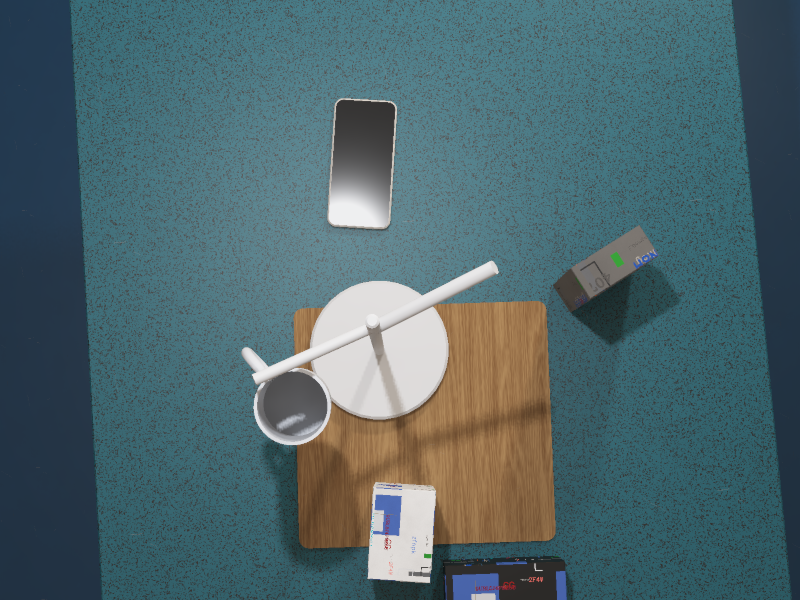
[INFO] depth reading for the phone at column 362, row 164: 1.64 m.
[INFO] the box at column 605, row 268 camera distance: 1.46 m.
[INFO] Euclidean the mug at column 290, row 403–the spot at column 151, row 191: 0.39 m.
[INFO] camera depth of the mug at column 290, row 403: 1.38 m.
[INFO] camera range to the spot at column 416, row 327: 1.61 m.
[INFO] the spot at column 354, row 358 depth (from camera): 1.61 m.
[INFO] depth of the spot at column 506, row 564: 1.53 m.
